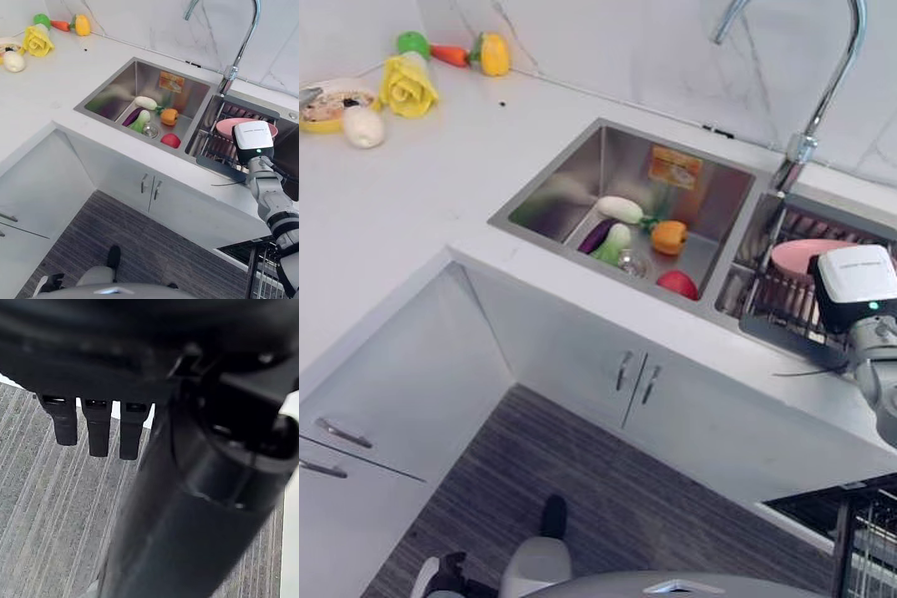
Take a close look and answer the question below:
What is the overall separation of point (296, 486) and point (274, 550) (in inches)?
7.24

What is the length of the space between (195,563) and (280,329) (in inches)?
2.54

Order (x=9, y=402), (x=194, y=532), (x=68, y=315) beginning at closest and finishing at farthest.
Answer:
(x=68, y=315) < (x=194, y=532) < (x=9, y=402)

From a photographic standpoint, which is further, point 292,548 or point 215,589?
point 292,548

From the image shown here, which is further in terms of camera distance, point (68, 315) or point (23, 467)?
point (23, 467)

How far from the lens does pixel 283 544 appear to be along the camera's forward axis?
0.688 m

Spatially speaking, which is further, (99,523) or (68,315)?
(99,523)

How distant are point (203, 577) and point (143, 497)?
0.107ft

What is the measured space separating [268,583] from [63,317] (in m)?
0.761

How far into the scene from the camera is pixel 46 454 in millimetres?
632

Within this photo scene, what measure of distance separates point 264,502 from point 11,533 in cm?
62.0

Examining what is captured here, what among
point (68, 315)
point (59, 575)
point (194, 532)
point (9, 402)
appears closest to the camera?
point (68, 315)

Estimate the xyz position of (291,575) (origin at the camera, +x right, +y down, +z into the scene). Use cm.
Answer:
(34.7, 31.0, 62.5)

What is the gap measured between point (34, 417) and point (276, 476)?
696mm

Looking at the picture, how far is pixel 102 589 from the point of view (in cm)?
10.4

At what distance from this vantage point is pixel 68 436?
134mm

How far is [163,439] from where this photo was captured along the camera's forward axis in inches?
2.65

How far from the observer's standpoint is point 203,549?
7.3 centimetres

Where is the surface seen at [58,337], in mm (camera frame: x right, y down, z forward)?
(-19, -23, 52)

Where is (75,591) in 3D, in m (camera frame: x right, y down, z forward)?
(-0.166, 0.320, 0.539)

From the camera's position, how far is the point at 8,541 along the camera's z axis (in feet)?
1.777

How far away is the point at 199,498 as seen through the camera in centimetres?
6.5

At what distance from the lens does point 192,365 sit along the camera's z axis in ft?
0.192
